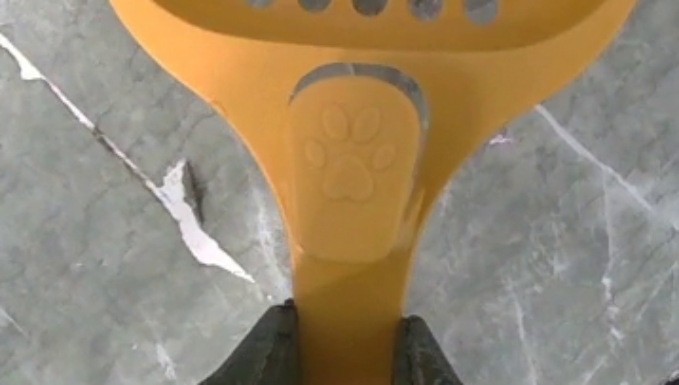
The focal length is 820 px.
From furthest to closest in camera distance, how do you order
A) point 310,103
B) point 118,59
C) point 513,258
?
point 513,258 → point 118,59 → point 310,103

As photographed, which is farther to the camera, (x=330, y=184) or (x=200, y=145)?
(x=200, y=145)

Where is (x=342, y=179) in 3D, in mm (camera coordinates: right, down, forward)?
(1, -2, 123)

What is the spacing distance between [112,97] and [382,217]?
88mm

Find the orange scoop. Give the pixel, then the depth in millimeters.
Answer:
[353,150], 122 millimeters

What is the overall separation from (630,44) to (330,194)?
3.88 inches

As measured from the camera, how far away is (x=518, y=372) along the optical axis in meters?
0.219

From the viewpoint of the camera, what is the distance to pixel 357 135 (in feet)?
0.400

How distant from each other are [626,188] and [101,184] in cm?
12.6

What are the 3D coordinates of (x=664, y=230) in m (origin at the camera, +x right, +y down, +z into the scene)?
(0.083, 0.010, 0.204)

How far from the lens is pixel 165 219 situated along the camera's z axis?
19.8 centimetres

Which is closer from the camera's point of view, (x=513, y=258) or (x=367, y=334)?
(x=367, y=334)

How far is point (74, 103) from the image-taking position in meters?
0.186

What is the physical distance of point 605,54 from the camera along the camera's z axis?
0.186 m

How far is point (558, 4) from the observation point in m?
0.141

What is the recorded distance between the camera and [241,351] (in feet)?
0.394

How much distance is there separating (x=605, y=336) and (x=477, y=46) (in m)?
0.112

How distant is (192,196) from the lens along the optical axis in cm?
19.4
